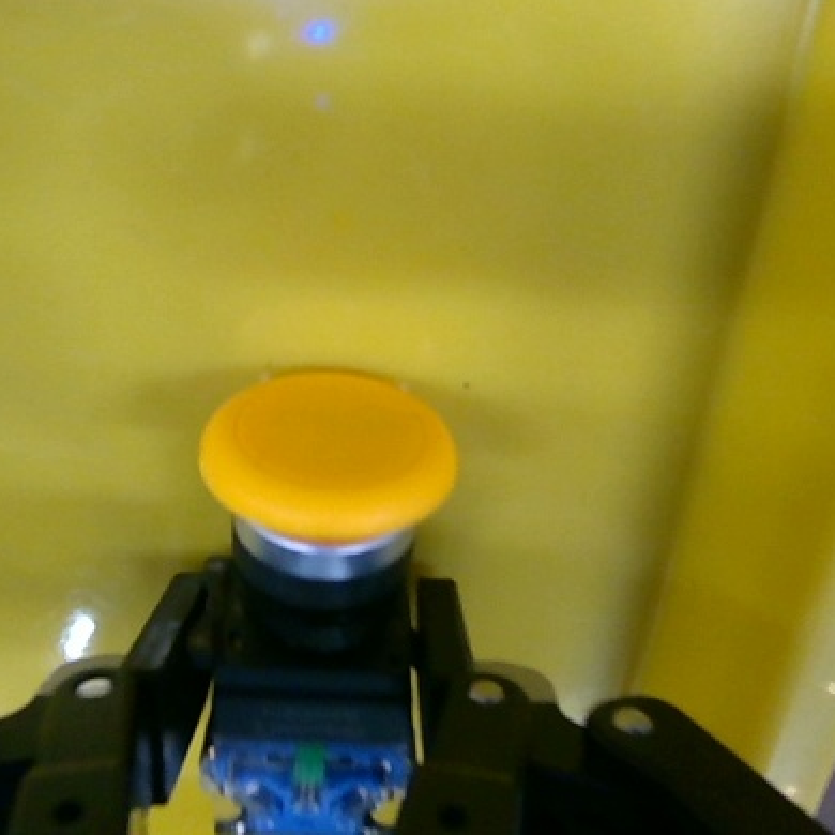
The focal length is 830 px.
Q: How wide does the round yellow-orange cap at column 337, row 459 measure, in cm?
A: I'd estimate 4 centimeters.
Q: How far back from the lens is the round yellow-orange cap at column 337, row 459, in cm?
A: 12 centimeters.
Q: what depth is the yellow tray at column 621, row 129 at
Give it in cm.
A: Somewhere near 13 centimeters.
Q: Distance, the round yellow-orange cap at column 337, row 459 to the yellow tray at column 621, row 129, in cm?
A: The distance is about 7 centimeters.
